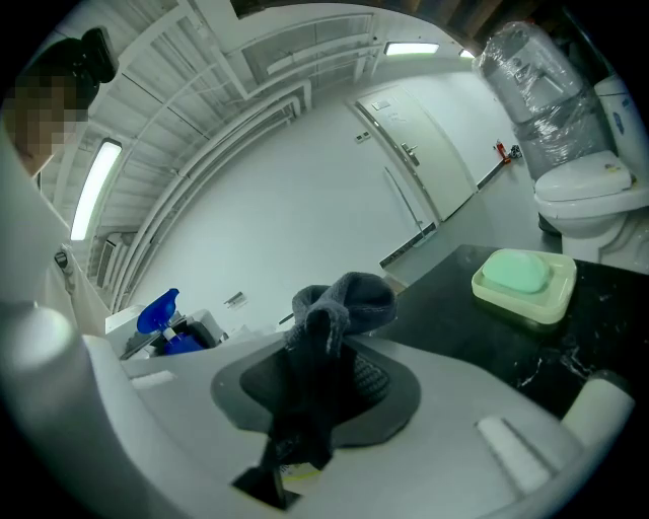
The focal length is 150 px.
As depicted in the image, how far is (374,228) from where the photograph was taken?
1757 mm

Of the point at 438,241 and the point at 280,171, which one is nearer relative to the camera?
the point at 438,241

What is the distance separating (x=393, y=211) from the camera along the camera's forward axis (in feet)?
5.668

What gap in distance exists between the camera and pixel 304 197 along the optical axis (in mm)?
1736

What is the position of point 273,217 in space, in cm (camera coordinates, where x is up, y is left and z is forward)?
(44.6, 58.1, 176.9)

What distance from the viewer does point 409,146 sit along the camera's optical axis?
62.75 inches

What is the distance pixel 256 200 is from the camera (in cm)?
174.8

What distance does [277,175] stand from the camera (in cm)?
171.1

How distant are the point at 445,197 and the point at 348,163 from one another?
138.8 cm

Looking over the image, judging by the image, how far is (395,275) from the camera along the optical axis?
1455 millimetres

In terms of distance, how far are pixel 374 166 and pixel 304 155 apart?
2.841 ft

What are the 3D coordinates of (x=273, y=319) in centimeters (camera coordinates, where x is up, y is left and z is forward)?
(-87.7, 64.8, 191.1)

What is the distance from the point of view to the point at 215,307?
191.6cm

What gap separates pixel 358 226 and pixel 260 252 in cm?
123.6

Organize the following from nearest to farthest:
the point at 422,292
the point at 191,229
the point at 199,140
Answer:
1. the point at 422,292
2. the point at 199,140
3. the point at 191,229

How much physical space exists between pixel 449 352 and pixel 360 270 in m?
1.729

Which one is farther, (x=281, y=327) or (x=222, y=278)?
(x=222, y=278)
